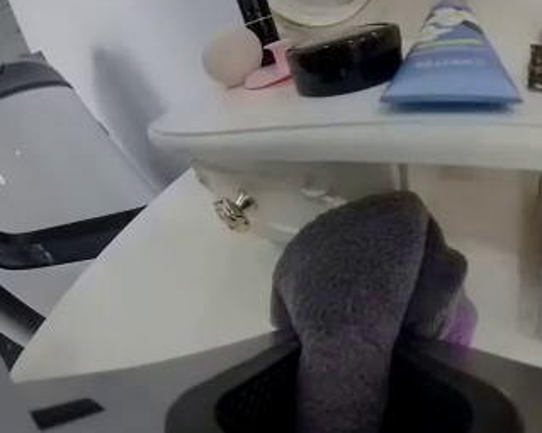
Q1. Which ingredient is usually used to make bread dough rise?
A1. Yeast

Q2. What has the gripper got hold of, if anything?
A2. A dark grey cloth

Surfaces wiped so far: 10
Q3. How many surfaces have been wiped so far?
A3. So far, 10 surfaces have been wiped.

Q4. Work out how far the round black compact at (x=347, y=58) is from the pink sponge at (x=228, y=58). In centimeters, please. Round it.
A4. around 11 centimetres

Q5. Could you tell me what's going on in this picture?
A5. A gripper is at work by a piece of white furniture with a small metal knob and a few toiletries and cosmetic items on top.

Q6. the blue tube at (x=451, y=65) vs the round black compact at (x=347, y=58), which is further away
A6. the round black compact

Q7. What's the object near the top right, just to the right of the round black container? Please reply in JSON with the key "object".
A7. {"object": "blue squeeze tube"}

